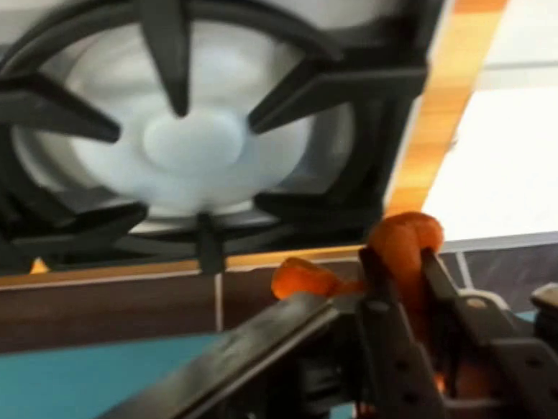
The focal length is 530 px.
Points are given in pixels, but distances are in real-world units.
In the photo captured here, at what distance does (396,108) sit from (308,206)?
5.0cm

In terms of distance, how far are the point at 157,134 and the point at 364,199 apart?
0.075 meters

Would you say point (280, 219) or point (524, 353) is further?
point (280, 219)

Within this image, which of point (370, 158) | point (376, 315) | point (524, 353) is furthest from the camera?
point (370, 158)

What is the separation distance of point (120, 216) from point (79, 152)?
0.027 metres

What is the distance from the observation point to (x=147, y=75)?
140 millimetres

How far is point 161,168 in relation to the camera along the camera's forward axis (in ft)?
0.554

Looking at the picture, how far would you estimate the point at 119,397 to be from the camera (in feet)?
0.695

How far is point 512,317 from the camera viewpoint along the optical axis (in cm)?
12.4

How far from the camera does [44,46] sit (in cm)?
12.6

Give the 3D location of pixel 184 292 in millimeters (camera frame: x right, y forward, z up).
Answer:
(-47, 269, -42)

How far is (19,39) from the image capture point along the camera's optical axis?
13.0 centimetres

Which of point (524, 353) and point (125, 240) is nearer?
point (524, 353)

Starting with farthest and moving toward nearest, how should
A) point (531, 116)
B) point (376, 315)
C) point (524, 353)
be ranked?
point (531, 116) → point (376, 315) → point (524, 353)

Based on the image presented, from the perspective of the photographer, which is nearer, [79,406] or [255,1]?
[255,1]

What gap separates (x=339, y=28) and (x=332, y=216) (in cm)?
7.2

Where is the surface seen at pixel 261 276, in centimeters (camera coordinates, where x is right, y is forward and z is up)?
(-0.9, 27.3, -3.5)

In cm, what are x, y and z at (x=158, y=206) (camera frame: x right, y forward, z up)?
(-4.2, 18.7, 0.1)

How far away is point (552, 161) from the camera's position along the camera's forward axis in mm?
220

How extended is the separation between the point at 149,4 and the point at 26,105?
43mm

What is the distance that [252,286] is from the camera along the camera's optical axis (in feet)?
0.894

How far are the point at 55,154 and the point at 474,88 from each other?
0.141 m

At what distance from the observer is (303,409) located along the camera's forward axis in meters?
0.121
